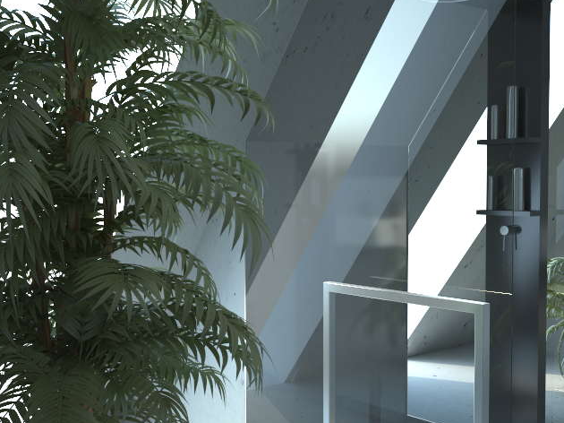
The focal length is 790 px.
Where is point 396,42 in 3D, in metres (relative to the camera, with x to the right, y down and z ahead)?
(0.37, -0.54, 2.59)

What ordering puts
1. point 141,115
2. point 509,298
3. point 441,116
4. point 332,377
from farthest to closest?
point 332,377 > point 441,116 > point 509,298 > point 141,115

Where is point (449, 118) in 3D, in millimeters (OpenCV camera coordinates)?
(507, -280, 2440)

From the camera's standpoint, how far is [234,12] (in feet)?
9.03

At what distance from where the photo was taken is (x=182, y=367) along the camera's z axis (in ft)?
5.67

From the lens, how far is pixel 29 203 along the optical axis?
1.36 metres

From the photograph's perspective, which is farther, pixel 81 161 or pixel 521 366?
pixel 521 366

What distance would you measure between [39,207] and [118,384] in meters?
0.41

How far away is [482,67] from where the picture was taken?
2351mm

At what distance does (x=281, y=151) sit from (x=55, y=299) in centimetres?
149

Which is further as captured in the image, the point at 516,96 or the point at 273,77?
the point at 516,96

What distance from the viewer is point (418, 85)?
253cm

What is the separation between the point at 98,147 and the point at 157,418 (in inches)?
20.6

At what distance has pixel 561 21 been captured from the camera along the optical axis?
3252 millimetres

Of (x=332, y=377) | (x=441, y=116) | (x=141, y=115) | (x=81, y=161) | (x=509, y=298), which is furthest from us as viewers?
(x=332, y=377)

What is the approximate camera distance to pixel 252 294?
3180mm

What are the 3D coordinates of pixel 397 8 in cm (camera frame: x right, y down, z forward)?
(37, -65, 258)

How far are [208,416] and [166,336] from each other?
1896 millimetres

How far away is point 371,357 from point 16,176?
1633 millimetres

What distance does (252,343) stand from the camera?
1563mm

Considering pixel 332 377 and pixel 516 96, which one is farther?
pixel 516 96

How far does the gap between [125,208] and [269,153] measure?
1.49 m

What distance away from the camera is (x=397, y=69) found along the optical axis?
2.59m
